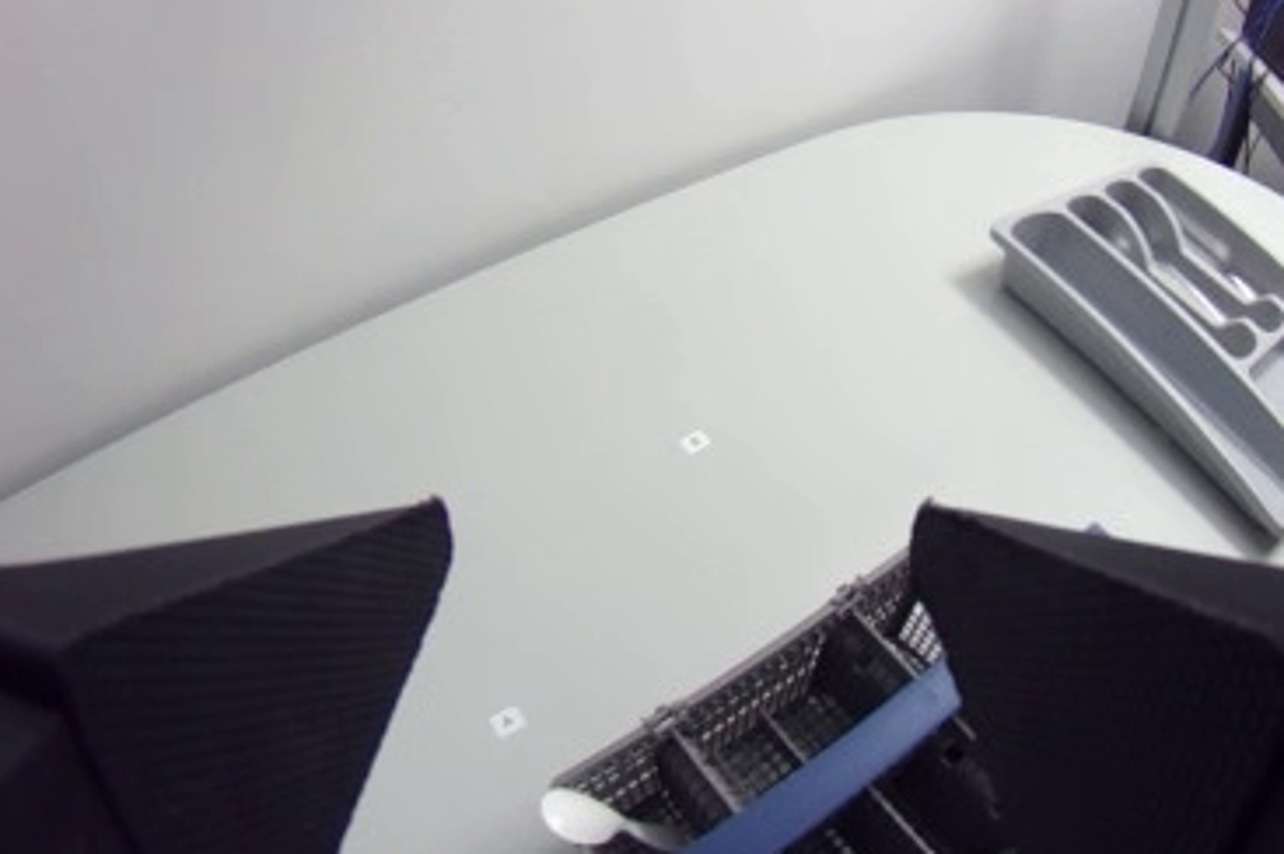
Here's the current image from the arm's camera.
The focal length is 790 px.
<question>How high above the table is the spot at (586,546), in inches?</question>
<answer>0in</answer>
